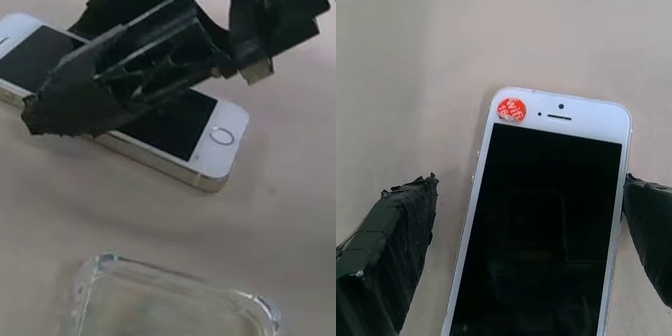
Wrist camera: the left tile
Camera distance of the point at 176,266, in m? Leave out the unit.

0.177

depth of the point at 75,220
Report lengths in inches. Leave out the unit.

7.0

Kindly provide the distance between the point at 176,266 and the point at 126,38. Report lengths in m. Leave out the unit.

0.070

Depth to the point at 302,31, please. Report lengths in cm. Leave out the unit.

17.9

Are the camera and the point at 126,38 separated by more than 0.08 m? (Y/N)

Y

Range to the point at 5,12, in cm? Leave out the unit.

24.8

